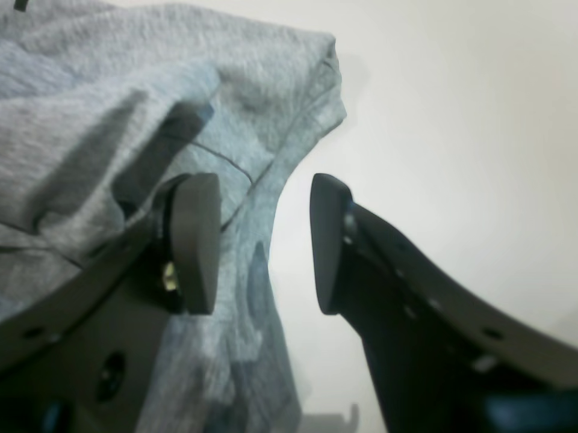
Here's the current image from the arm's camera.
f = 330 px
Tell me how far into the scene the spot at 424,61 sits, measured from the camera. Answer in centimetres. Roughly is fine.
23 cm.
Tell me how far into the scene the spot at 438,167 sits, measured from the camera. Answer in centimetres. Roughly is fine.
23 cm.
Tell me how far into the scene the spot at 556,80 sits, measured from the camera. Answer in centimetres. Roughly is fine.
26 cm.
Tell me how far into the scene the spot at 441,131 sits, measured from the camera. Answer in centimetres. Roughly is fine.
23 cm.
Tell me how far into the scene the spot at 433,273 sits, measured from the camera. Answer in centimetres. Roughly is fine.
7 cm.
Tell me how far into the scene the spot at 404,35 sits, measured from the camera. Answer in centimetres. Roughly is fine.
23 cm.
